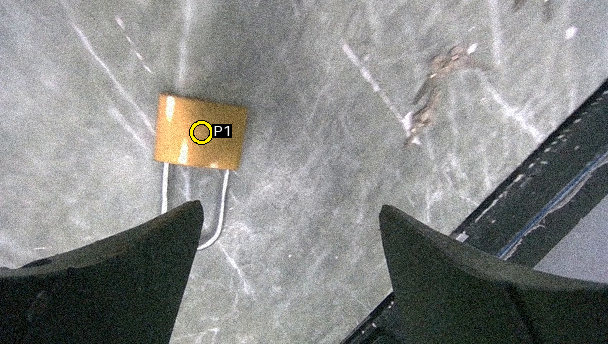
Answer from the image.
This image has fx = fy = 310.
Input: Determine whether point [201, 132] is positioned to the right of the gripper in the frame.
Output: no
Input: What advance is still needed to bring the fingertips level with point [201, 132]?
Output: 3 inches
